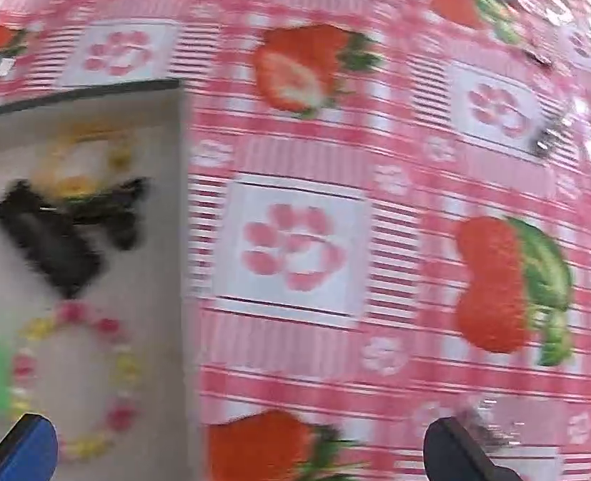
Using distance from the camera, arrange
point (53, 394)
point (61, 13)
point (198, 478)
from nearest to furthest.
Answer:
point (198, 478) < point (53, 394) < point (61, 13)

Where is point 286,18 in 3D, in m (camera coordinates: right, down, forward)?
(-0.002, -0.155, 0.281)

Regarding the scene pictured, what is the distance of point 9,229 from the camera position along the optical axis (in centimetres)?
19.7

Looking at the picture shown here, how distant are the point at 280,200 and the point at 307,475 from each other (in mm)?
134

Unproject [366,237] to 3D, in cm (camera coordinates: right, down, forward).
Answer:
(3.6, -0.2, 22.3)

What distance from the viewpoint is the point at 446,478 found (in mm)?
88

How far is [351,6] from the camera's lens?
0.293 m

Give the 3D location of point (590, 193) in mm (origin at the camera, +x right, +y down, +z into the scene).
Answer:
(205, -38, 256)

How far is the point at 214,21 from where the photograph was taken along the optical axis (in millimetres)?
276

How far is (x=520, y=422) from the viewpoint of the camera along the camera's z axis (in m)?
0.195

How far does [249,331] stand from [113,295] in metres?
0.067

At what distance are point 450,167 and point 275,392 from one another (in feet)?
0.525

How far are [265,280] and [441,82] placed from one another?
0.180 meters

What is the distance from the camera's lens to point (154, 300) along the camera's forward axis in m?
0.196

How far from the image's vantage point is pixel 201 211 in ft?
0.723

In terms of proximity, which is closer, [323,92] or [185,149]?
[185,149]

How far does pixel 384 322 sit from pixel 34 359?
0.556ft

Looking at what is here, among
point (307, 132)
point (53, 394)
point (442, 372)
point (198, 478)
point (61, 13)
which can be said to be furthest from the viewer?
point (61, 13)

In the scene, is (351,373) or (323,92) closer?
(351,373)

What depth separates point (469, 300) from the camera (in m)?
0.216

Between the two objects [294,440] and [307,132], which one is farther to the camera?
[307,132]

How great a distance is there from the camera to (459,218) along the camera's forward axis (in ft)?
0.768

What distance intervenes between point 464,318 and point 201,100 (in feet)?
0.620
